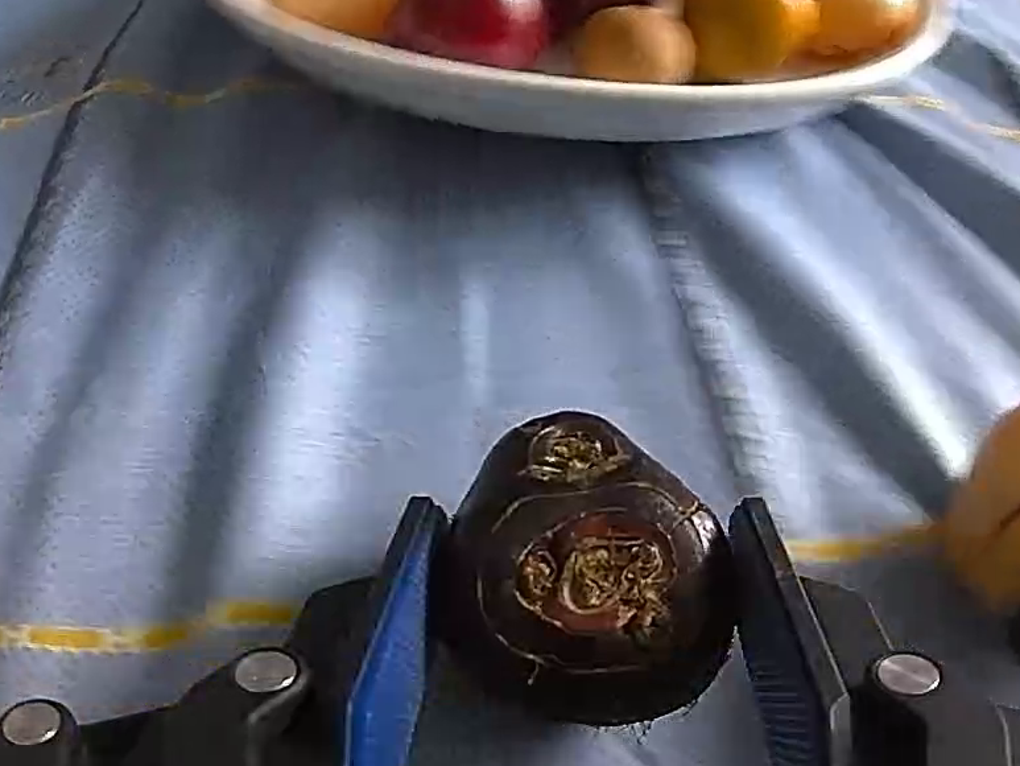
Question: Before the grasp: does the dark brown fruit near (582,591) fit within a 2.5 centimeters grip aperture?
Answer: No

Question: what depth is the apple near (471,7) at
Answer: About 18.0 centimeters

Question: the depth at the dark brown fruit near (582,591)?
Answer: About 10.3 centimeters

